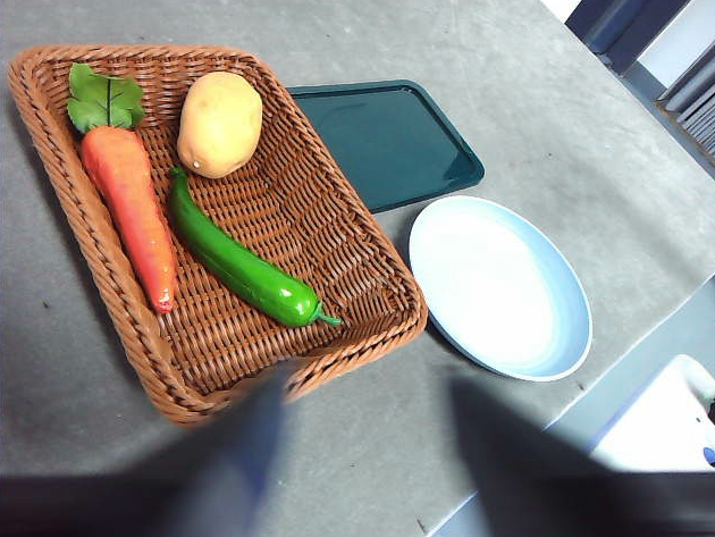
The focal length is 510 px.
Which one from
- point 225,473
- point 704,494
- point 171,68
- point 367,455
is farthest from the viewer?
point 171,68

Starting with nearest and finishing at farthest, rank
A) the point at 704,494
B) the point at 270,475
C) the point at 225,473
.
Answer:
1. the point at 704,494
2. the point at 225,473
3. the point at 270,475

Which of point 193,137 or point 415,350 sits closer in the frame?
point 193,137

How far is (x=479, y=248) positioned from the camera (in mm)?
525

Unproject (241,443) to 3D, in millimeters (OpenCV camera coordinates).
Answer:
(-20, 29, 87)

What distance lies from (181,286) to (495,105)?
0.52 meters

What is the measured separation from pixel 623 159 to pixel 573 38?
0.33m

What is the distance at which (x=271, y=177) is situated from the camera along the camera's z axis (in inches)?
17.22

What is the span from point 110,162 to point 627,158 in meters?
0.72

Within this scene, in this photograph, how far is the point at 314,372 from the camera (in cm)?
31.0

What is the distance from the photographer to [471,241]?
525 mm

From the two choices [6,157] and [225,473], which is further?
[6,157]

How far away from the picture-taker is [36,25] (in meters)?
0.45

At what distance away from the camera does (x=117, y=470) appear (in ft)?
0.96

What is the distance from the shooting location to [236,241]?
0.40 m

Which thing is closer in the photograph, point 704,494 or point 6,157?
point 704,494

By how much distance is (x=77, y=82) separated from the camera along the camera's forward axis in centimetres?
35.1

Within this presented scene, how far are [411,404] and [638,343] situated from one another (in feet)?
0.99

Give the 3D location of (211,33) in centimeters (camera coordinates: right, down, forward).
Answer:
(-15.0, -24.3, 54.0)

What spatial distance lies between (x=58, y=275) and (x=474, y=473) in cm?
32.2

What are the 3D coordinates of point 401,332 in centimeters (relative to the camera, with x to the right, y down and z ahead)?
(3.0, 4.4, 35.5)

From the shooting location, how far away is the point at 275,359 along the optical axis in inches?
13.97

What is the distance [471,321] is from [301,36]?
1.262 ft
